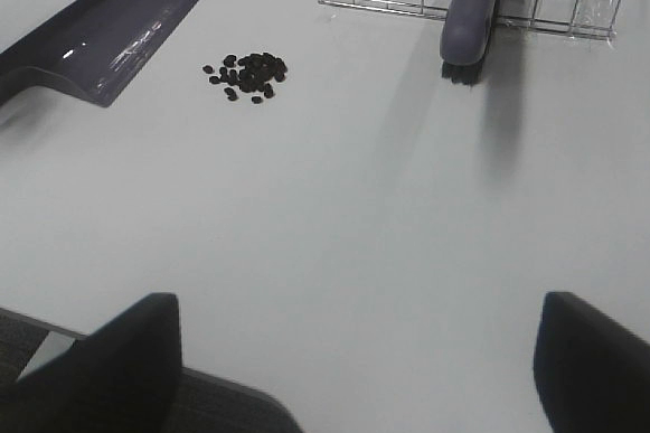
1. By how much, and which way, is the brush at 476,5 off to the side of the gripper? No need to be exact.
right: 3 inches
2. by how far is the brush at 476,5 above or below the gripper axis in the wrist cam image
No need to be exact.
up: 2 inches
